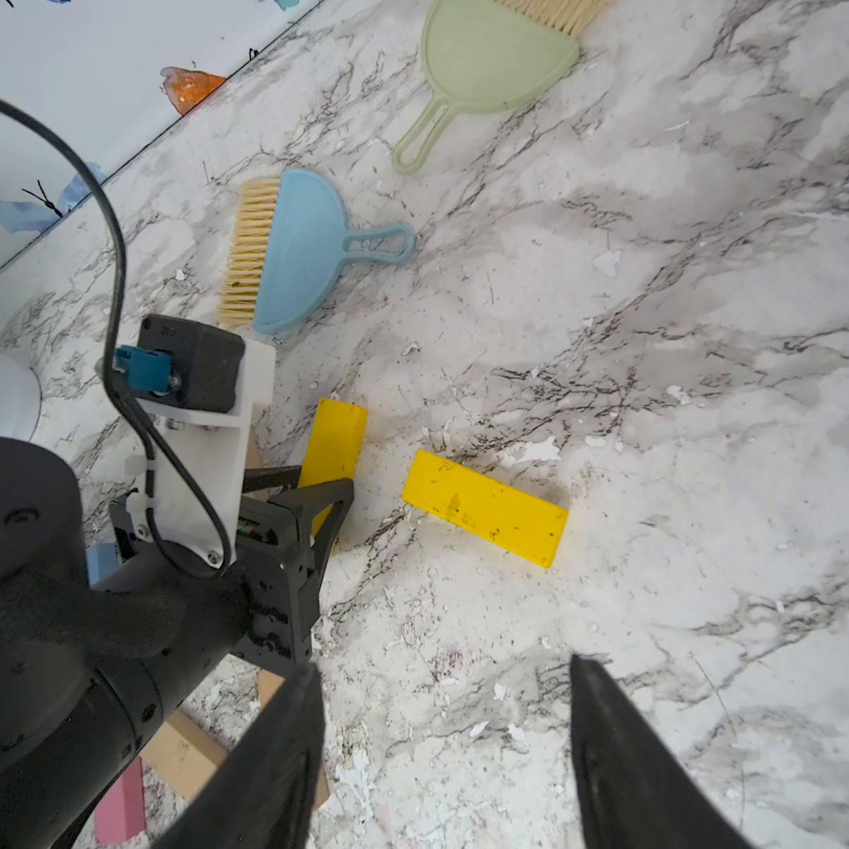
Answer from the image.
Input: Give the horizontal offset in the image from the fingertips to the yellow block at (488, 508). A rough figure will do.
Output: 3 centimeters to the right
Input: How far must the end effector move forward until its tips are level with the yellow block at (488, 508)? A rough figure will do.
Output: 15 centimeters
